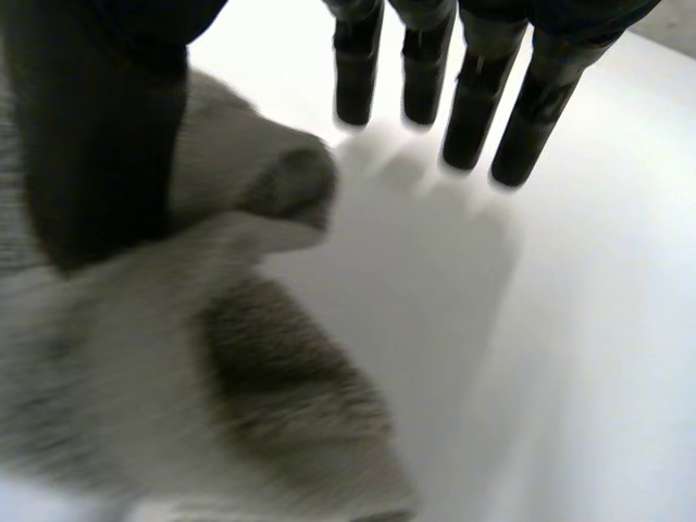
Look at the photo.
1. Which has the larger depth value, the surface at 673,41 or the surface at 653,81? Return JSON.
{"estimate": "surface at 673,41"}
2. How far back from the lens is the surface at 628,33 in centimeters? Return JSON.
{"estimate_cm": 44.1}
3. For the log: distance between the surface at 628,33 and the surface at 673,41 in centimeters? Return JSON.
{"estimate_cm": 5.5}
